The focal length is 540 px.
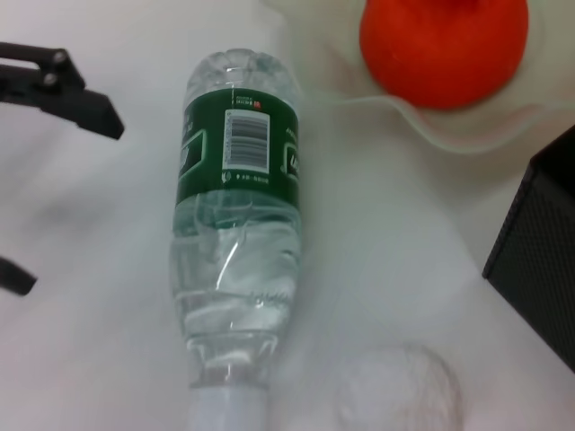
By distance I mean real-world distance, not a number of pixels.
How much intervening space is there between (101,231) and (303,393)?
146 mm

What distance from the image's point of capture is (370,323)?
0.26 m

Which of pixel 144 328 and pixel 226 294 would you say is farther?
pixel 144 328

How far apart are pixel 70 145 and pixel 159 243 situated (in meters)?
0.10

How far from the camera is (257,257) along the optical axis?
227 millimetres

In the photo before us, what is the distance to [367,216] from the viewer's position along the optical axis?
0.939ft

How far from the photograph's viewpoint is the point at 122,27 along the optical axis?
0.38 metres

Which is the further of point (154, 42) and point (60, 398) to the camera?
point (154, 42)

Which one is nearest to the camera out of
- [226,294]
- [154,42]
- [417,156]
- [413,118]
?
[226,294]

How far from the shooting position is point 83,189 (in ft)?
1.06

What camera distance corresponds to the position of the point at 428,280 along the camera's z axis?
0.27m

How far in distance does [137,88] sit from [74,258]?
0.12 metres

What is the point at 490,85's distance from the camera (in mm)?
281

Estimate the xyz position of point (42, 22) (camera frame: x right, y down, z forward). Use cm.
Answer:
(-18.1, -14.0, 39.6)

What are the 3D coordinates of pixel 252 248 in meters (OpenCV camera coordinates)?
(-0.017, 0.013, 0.227)

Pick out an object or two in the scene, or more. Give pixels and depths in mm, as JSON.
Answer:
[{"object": "bottle", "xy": [234, 233], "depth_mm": 225}]

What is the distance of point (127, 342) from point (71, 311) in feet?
0.12

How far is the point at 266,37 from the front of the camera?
0.35 m
